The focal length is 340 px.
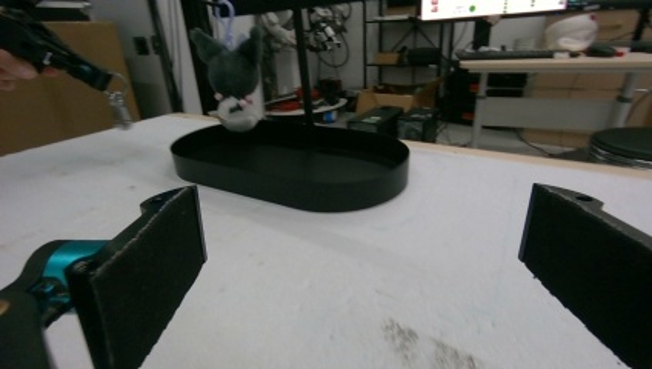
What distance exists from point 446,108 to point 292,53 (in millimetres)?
1518

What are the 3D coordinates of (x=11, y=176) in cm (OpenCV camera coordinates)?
(-40.3, -1.0, 42.5)

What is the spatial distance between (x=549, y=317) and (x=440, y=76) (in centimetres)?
297.5

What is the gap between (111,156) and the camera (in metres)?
0.47

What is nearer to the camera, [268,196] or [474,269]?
[474,269]

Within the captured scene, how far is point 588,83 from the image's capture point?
2.01 m

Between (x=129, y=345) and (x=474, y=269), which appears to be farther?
(x=474, y=269)

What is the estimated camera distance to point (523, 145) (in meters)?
2.31

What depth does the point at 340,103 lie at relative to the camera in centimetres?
319.9

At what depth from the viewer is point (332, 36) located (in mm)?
2963

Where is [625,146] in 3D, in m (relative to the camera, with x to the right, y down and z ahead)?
(0.810, -0.100, 0.899)

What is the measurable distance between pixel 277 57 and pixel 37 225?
3093 mm

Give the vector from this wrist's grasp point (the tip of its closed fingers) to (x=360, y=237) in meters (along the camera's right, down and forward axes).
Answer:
(0.018, 0.036, 0.149)

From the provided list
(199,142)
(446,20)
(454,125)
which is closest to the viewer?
(199,142)

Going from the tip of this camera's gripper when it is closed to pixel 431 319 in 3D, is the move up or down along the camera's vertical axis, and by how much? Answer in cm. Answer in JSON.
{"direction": "down", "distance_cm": 6.9}

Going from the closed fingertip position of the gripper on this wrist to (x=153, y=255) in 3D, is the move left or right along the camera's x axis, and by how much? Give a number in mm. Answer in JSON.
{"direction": "left", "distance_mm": 45}

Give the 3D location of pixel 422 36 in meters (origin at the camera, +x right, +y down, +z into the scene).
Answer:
(0.895, -1.379, 3.109)

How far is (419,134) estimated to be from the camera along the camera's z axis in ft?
5.75

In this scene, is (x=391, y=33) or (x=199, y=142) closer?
(x=199, y=142)

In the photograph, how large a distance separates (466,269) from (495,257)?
2.7 cm

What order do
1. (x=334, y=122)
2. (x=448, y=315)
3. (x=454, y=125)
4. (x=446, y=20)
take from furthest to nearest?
(x=334, y=122), (x=454, y=125), (x=446, y=20), (x=448, y=315)

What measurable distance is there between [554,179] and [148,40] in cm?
235.0

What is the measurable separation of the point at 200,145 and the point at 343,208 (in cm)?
26.8

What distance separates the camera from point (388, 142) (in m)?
0.39

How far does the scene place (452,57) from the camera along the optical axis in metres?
2.98

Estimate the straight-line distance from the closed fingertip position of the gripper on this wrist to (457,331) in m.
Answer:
0.11

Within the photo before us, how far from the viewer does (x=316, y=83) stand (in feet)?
11.06
